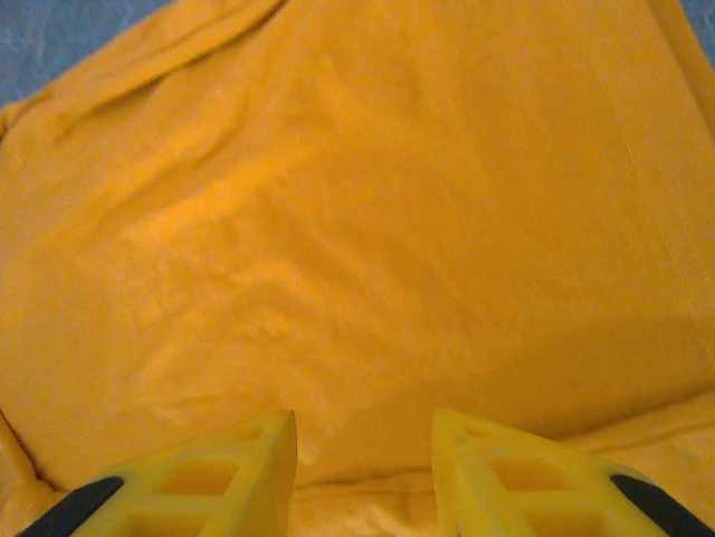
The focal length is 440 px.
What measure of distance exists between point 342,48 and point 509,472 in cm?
19.0

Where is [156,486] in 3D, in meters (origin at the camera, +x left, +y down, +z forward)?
(0.029, 0.032, 0.062)

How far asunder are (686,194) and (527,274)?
0.184 ft

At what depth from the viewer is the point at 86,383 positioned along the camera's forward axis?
0.945ft

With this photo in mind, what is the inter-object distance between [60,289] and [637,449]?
13.68 inches

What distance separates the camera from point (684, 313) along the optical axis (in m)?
0.141

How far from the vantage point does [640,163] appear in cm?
14.8

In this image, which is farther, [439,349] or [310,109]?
[310,109]

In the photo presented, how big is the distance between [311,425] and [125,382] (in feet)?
0.454

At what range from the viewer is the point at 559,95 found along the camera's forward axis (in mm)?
160

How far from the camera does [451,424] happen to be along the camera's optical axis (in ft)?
0.267

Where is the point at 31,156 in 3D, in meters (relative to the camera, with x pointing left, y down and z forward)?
(0.246, -0.081, 0.322)

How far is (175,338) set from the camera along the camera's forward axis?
0.249 metres

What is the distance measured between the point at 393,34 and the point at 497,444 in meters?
0.176

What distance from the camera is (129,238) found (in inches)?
10.50

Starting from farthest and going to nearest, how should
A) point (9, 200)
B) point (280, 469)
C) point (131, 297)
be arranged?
point (9, 200), point (131, 297), point (280, 469)

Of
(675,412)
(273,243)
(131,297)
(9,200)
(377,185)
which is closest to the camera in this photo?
(675,412)

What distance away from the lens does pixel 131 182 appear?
0.861 feet

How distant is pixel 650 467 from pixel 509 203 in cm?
10.1

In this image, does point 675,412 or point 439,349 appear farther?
point 439,349

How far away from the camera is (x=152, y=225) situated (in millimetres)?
256

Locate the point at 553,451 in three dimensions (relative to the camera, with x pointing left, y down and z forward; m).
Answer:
(-0.031, 0.030, 0.071)

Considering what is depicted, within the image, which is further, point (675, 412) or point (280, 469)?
point (675, 412)
